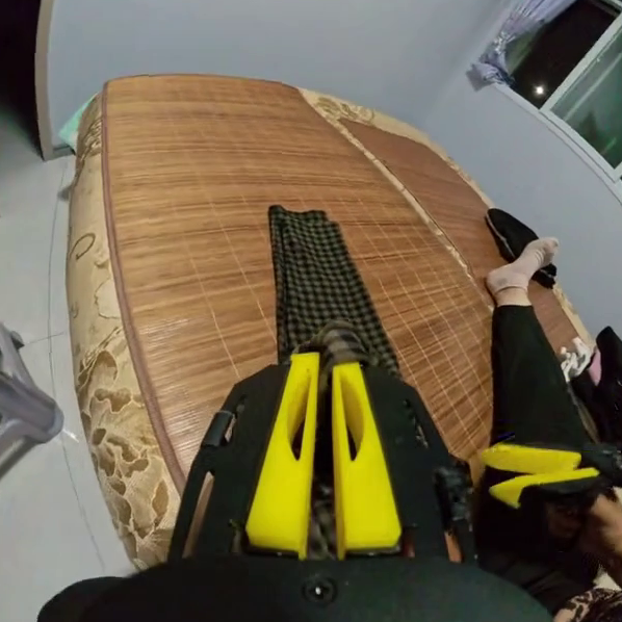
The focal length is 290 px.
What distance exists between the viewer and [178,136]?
0.730m

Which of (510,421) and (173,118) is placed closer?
(510,421)

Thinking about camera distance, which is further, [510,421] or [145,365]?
[510,421]

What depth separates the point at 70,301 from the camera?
426mm

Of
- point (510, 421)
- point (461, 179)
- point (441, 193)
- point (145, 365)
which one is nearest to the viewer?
point (145, 365)

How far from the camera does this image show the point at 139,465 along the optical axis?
0.975 feet

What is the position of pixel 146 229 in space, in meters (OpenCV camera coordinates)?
(-0.308, -0.163, 0.501)

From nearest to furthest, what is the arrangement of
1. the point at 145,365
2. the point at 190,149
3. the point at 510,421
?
1. the point at 145,365
2. the point at 510,421
3. the point at 190,149

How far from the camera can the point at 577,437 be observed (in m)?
0.416

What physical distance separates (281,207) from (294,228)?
7.2 centimetres

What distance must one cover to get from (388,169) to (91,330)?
1145mm

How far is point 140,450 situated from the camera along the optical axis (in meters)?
0.307

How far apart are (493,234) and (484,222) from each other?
0.084m

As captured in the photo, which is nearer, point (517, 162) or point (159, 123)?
point (159, 123)

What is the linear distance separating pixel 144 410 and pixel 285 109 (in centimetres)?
127.7

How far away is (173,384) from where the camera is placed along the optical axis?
367mm

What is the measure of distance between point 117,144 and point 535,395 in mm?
1206

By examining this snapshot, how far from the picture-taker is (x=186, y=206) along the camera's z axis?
1.882 feet

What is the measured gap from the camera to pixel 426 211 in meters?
1.013

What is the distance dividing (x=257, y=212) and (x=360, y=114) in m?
1.292

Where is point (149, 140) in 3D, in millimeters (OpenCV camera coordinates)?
(-438, -482, 676)

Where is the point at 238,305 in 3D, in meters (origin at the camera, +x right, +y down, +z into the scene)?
(-0.121, -0.011, 0.485)

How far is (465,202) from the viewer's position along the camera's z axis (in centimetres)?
131.5
